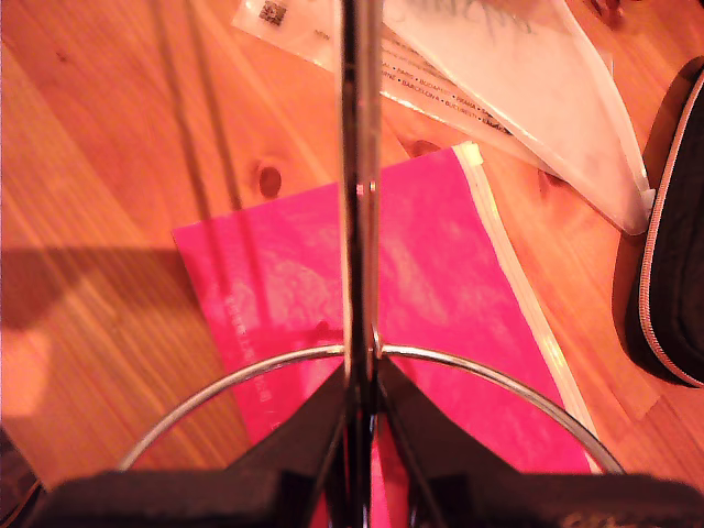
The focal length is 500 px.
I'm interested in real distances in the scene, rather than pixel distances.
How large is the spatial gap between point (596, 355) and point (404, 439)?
0.782 feet

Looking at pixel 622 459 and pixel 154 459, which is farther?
pixel 622 459

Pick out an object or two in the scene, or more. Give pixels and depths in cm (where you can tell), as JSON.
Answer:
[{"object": "metallic stand", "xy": [359, 165]}, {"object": "pink folder", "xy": [424, 286], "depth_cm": 26.4}]

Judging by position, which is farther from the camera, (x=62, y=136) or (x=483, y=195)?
(x=483, y=195)

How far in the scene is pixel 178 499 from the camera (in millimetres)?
53

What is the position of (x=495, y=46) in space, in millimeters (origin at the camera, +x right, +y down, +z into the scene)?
(84, -136, 310)

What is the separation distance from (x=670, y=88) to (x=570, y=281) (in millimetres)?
172

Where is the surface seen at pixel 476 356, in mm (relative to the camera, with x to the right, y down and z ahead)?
(62, 48, 265)

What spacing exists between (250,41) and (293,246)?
4.47 inches

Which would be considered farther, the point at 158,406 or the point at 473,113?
the point at 473,113

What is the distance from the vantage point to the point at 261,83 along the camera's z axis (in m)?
0.26

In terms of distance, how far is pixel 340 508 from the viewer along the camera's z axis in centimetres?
9.7

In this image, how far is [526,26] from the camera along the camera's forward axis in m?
0.32

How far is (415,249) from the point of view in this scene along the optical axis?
0.874 ft

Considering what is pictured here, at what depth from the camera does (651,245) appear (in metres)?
0.28

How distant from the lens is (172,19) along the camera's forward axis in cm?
25.5

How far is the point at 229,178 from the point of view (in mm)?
247

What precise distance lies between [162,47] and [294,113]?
7.2 cm
